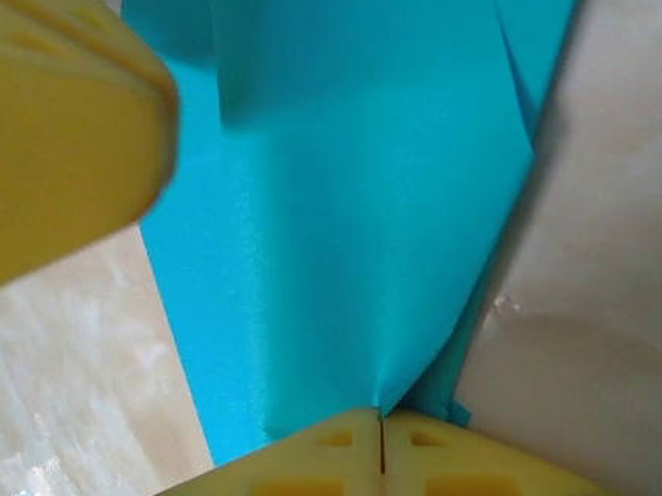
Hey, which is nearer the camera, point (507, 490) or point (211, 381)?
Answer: point (507, 490)
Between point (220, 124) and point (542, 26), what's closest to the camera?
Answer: point (542, 26)
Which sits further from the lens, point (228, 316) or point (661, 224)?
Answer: point (228, 316)
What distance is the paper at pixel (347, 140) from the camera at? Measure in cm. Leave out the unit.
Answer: 8.3
